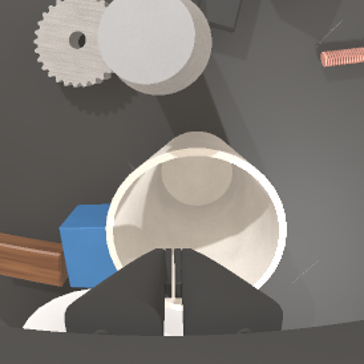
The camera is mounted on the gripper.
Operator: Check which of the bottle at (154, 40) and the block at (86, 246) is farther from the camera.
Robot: The block
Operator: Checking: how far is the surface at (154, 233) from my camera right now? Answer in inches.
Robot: 8.4 in
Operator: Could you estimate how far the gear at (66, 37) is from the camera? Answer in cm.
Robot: 22.1 cm
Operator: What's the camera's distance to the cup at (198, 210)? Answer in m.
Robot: 0.258 m
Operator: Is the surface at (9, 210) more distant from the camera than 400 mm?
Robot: No
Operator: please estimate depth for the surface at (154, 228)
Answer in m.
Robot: 0.215 m
